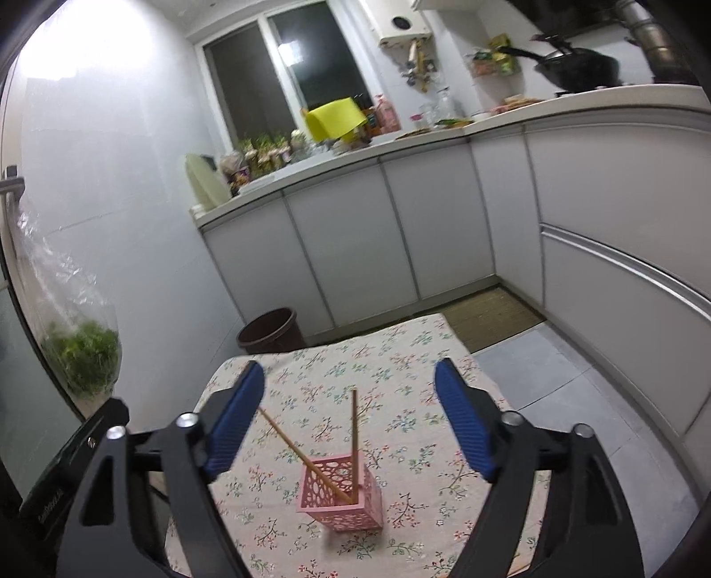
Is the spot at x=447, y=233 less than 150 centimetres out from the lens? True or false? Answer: True
